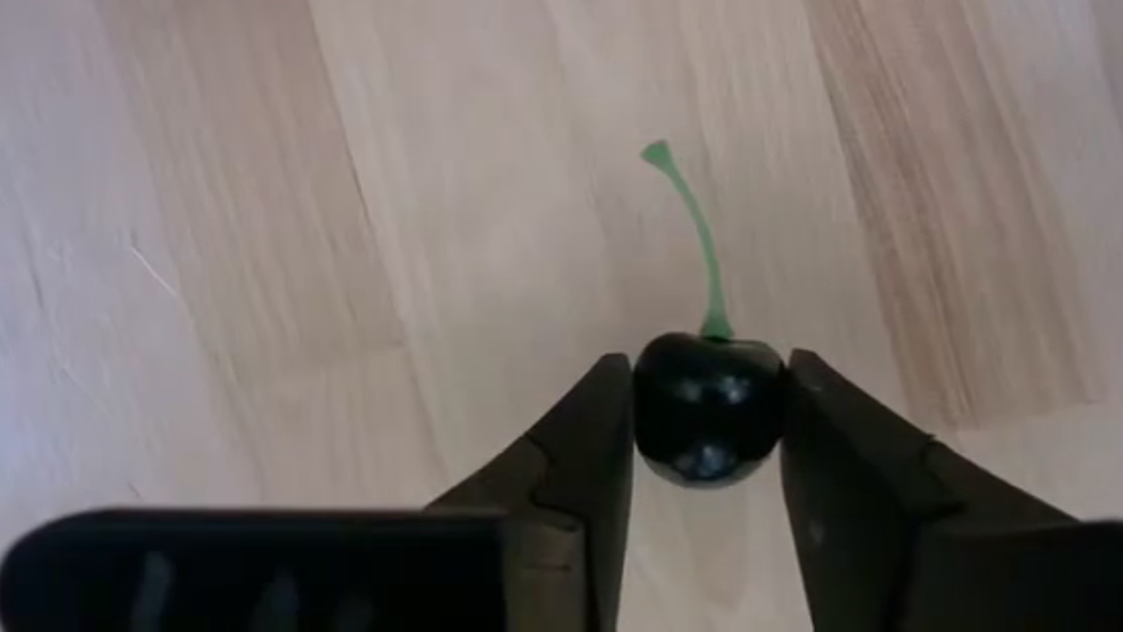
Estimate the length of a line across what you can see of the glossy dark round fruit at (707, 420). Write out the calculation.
Actual size ≈ 2.2 cm
Edges: (703, 487), (713, 339)
Size in the image = √((713 − 703)² + (487 − 339)²) = 148 px
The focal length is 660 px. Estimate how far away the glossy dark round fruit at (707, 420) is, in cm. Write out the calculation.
Depth = focal length × actual size ÷ size in the image = 660 × 2.2 ÷ 148 = 9.8 cm
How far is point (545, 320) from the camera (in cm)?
13.2
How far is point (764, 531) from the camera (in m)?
0.129
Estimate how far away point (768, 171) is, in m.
0.124
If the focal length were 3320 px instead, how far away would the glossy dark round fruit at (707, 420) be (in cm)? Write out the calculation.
Depth = focal length × actual size ÷ size in the image = 3320 × 2.2 ÷ 148 = 49.4 cm
